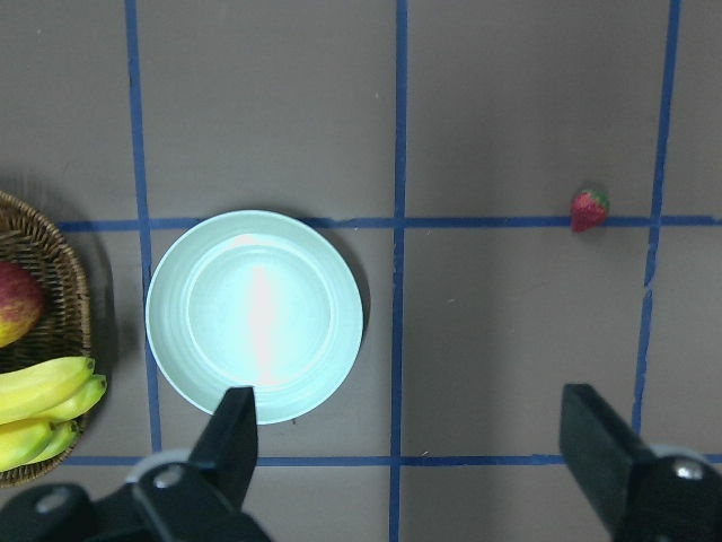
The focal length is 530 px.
To center the strawberry on the tool axis, the gripper moves 17.3cm right and 3.0cm up.
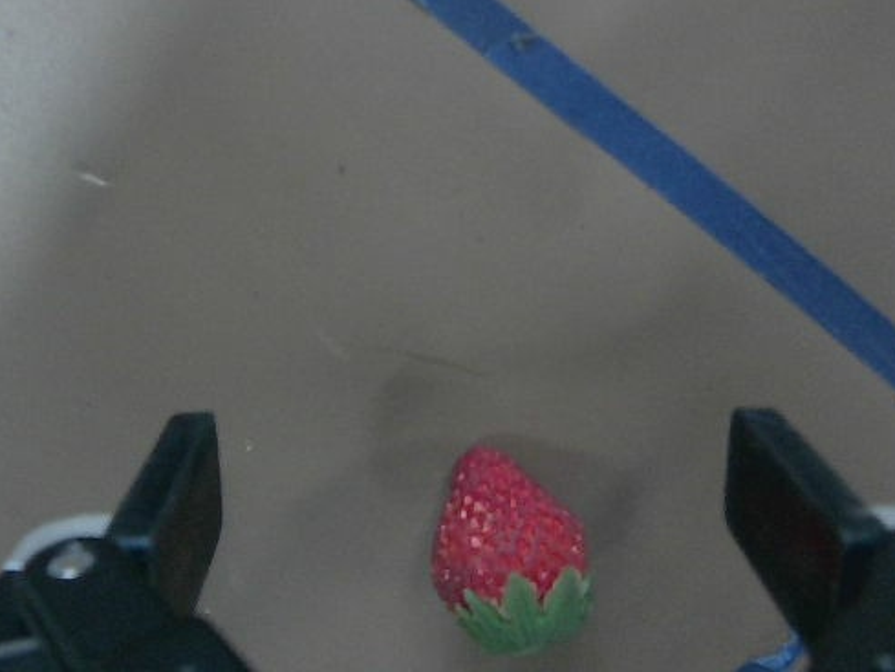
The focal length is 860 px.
To center the strawberry on the tool axis, the gripper moves 0.8cm right and 3.0cm down.
